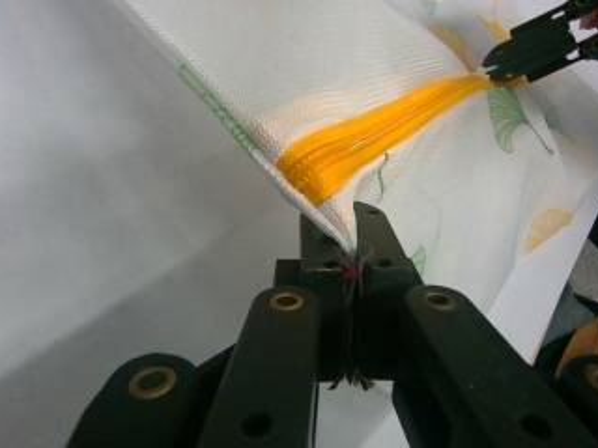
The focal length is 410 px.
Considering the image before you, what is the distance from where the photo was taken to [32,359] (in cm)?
10.0

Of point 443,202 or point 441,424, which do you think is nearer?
point 441,424

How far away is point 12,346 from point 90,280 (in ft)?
0.08

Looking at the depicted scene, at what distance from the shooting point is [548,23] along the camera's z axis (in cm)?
22.2

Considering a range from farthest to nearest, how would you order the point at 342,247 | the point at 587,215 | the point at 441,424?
the point at 587,215, the point at 342,247, the point at 441,424

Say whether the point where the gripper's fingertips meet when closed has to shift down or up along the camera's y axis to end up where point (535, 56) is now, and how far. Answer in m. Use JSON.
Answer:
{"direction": "up", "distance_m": 0.098}

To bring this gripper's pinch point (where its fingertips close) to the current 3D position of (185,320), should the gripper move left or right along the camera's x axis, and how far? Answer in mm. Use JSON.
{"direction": "left", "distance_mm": 44}

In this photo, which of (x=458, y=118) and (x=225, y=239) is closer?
(x=225, y=239)

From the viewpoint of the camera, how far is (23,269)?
0.11m

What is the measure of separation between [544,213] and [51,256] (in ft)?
0.85

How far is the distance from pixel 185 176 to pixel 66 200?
38 mm

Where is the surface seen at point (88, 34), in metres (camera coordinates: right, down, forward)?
(-0.074, -0.067, 0.142)

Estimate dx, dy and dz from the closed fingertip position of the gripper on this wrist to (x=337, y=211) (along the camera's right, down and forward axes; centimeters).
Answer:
(-0.1, -0.5, -1.3)

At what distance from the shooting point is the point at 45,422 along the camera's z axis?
9.7cm

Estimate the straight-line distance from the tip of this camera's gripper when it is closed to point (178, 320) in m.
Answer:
0.05

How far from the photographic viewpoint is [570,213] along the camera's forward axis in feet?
0.88

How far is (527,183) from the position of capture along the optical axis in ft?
0.80

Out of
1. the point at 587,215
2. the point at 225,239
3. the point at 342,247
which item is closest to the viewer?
the point at 342,247

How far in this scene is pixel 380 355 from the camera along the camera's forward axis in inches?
3.19

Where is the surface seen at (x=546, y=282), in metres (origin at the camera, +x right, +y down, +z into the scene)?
(0.138, 0.033, 0.224)

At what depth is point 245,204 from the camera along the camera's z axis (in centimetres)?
14.8

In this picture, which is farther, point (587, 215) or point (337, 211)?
point (587, 215)

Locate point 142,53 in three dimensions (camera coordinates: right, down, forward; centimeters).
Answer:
(-5.8, -6.4, 15.0)

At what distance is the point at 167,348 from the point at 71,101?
8.4 cm

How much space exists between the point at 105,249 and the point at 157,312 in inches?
0.94

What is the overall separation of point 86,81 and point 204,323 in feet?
0.29

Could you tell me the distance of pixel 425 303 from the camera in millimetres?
70
